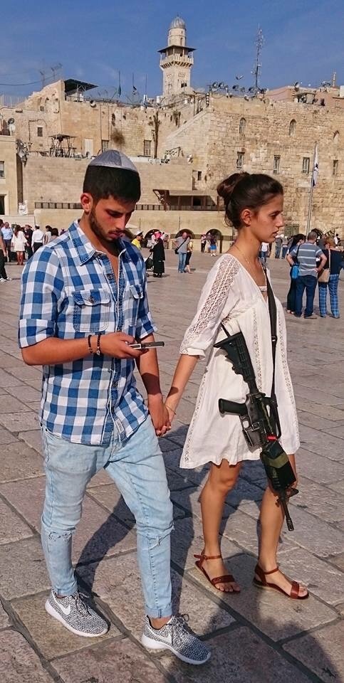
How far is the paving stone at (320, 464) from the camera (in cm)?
411.3
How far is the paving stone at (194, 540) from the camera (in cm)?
299.6
